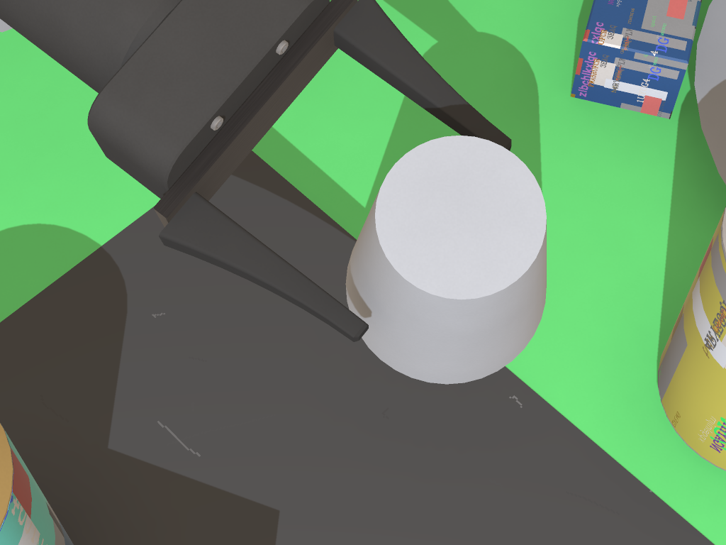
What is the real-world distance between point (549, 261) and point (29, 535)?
0.787 feet

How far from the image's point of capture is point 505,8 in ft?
1.907

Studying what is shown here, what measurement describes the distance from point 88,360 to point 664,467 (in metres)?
0.223

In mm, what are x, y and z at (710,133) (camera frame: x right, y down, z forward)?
(144, -57, 516)

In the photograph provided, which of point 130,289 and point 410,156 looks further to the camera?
point 130,289

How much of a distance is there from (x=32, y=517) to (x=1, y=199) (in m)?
0.196

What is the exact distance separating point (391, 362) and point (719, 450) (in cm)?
12.2

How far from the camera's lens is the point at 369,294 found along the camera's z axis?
41.3 cm

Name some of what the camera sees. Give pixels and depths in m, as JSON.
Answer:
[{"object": "cup", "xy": [451, 262], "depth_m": 0.372}]

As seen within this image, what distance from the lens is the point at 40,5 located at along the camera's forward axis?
0.420 m

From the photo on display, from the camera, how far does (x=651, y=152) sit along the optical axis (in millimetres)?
538

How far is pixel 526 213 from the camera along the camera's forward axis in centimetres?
37.6

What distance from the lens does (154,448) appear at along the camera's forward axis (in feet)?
1.530

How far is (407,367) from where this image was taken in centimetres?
44.2

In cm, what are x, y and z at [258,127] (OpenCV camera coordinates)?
(-3.6, -5.0, 42.9)

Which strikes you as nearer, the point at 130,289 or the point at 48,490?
the point at 48,490

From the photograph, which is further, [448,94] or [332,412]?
[332,412]

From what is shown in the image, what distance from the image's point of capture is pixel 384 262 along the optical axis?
378 mm
